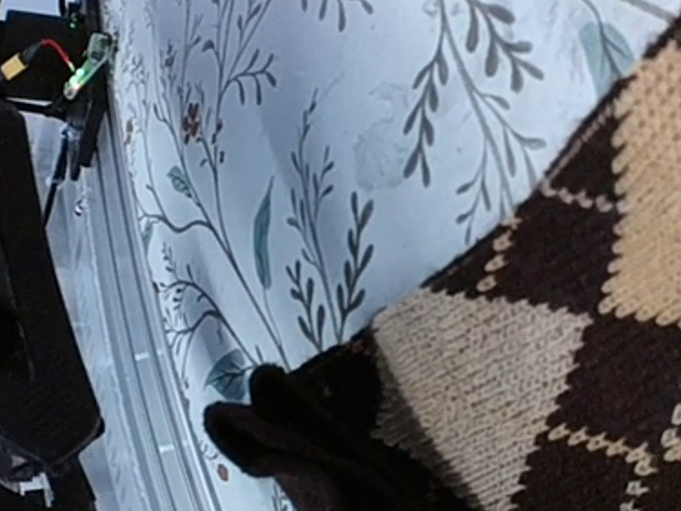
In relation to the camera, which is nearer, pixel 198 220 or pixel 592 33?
pixel 592 33

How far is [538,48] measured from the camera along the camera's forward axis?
0.092 m

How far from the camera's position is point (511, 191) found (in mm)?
96

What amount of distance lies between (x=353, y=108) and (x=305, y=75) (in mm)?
24

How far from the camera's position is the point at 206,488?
0.651 ft

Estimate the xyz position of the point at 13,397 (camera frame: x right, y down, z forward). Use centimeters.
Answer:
(-6.1, 2.5, 10.3)

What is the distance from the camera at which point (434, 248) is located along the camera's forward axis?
110mm

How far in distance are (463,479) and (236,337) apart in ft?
0.336

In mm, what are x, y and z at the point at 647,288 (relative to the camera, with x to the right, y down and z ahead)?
(34, 3, 63)

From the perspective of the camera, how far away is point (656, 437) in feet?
0.203

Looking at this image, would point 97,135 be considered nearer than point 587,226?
No

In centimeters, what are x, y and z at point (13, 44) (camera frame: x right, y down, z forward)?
(-22.4, -14.2, 36.7)

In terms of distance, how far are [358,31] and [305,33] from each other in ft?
0.080

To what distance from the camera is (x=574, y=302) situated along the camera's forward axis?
2.89 inches

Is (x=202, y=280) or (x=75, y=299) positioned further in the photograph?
(x=75, y=299)

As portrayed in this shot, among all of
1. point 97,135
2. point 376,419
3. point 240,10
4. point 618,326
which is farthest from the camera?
point 97,135

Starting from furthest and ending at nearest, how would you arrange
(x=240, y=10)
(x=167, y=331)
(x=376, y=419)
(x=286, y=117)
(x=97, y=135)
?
(x=97, y=135) > (x=167, y=331) > (x=240, y=10) > (x=286, y=117) > (x=376, y=419)

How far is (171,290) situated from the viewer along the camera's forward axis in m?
0.226

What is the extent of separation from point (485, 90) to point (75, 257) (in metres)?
0.349

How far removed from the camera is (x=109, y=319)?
302 mm

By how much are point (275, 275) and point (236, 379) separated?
0.038 m

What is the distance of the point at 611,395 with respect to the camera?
6.8 centimetres

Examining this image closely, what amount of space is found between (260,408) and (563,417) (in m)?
0.056
